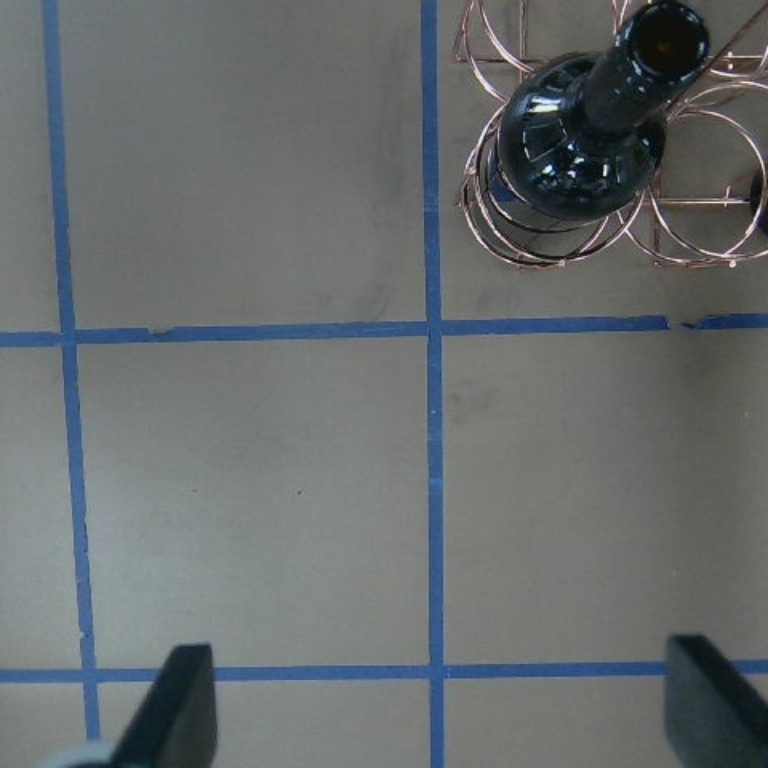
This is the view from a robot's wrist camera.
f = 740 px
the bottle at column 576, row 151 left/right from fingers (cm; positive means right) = +6.7
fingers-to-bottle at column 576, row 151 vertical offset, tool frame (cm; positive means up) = +13.9
